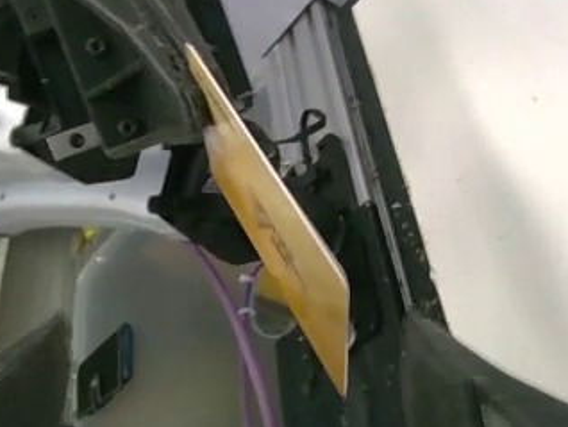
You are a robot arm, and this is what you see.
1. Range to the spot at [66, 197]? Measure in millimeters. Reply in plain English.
The distance between the lens and the spot at [66, 197] is 504mm.
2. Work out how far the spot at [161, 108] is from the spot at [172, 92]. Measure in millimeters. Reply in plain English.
The real-world distance between the spot at [161, 108] and the spot at [172, 92] is approximately 32mm.
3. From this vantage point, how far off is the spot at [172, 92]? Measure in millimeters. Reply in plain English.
The distance between the lens and the spot at [172, 92] is 189mm.
